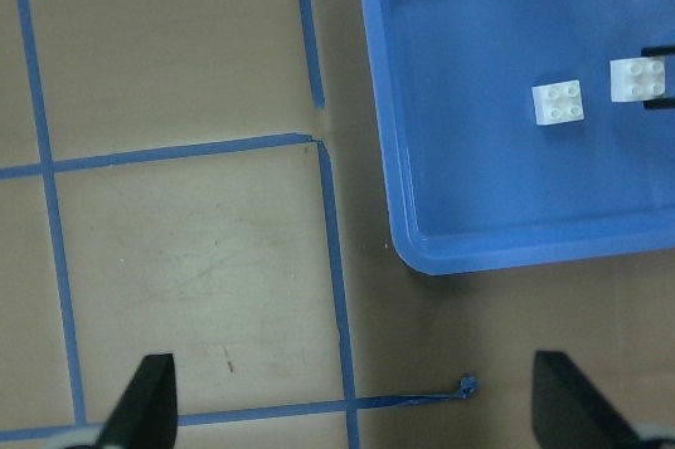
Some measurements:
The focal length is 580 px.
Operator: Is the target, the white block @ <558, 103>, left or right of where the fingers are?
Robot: right
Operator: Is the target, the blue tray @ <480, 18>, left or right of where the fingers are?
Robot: right
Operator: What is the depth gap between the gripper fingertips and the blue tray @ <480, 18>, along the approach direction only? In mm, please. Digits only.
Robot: 351
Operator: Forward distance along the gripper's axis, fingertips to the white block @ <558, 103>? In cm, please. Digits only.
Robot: 32.6
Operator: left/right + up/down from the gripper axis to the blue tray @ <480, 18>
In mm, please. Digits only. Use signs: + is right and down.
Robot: 127, -130
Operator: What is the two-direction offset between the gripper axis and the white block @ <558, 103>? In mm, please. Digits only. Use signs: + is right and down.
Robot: 186, -59
